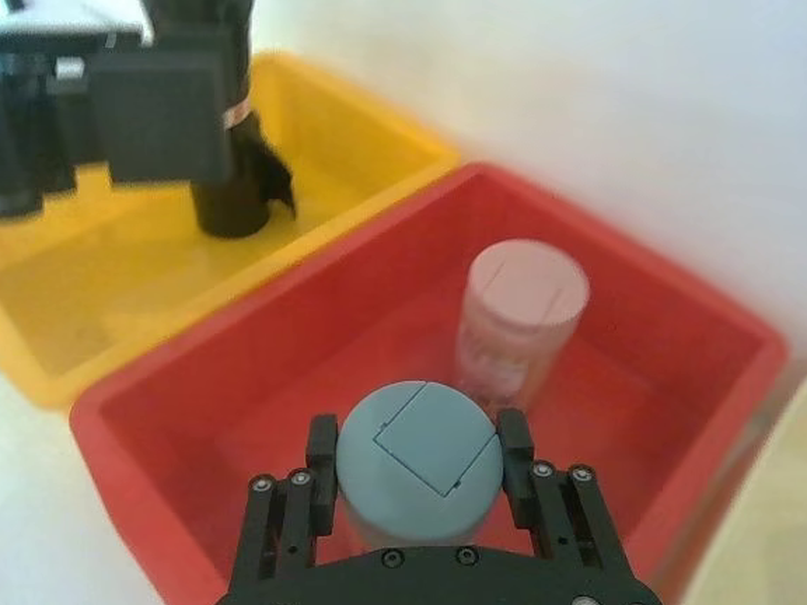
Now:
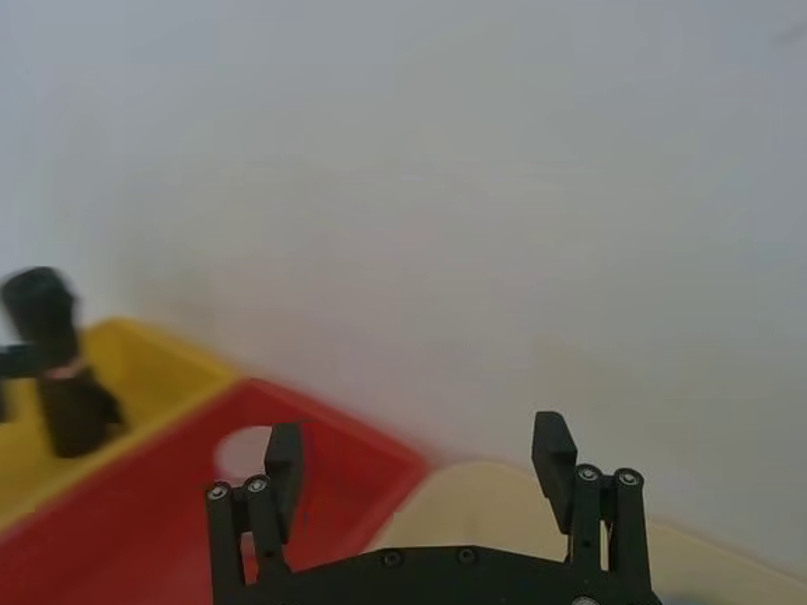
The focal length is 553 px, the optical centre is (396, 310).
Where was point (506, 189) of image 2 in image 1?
out of view
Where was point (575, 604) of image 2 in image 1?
on the gripper
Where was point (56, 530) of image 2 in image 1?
[233, 348]
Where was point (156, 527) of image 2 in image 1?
[346, 352]
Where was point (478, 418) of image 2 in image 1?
out of view
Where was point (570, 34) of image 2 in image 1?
out of view
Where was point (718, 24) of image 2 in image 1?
out of view
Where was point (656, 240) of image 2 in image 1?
out of view
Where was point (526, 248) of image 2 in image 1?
out of view
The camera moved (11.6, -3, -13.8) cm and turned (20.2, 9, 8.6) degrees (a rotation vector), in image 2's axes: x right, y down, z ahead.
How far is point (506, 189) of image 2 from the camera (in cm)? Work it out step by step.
In image 1: out of view, so can't triangulate
Depth by eye ≈ 31.5 cm
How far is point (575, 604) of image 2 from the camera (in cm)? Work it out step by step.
In image 1: it moves with the camera, so can't triangulate
Depth by eye ≈ 10.1 cm
